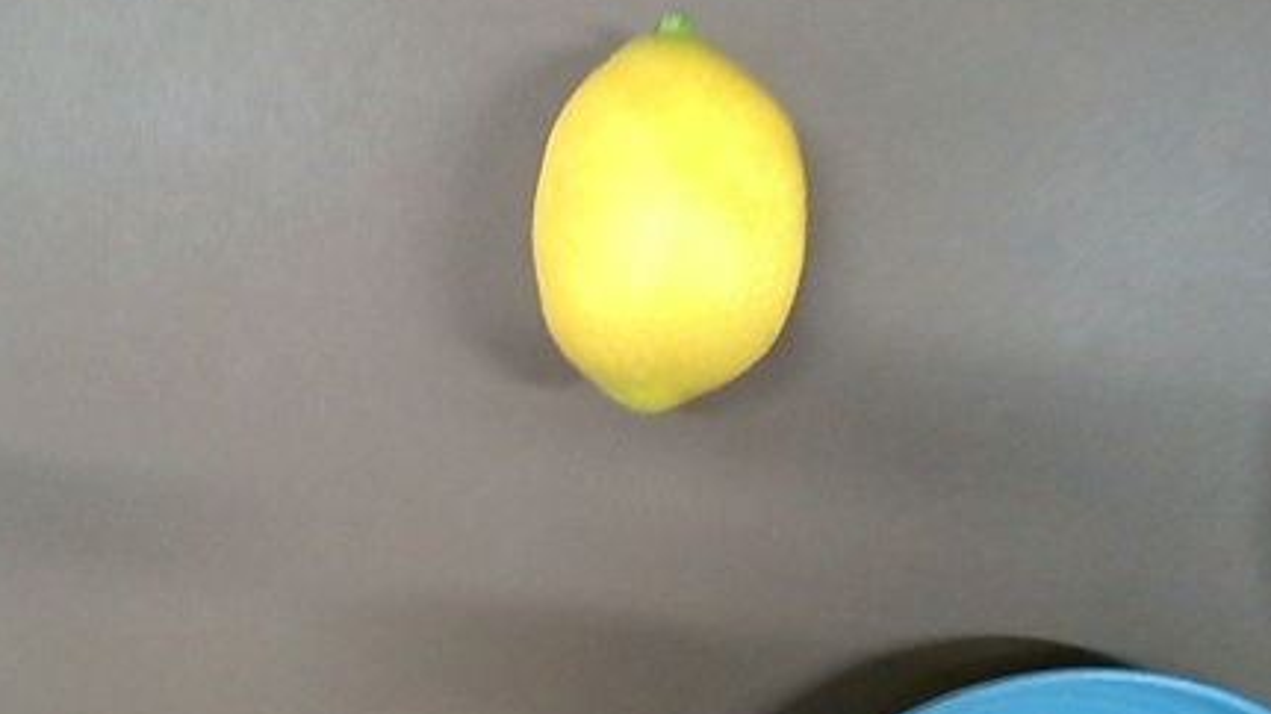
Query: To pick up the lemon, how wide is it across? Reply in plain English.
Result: About 7.2 centimeters, judging by the image.
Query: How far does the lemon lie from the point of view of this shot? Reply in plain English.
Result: 24.4 centimeters from the camera.
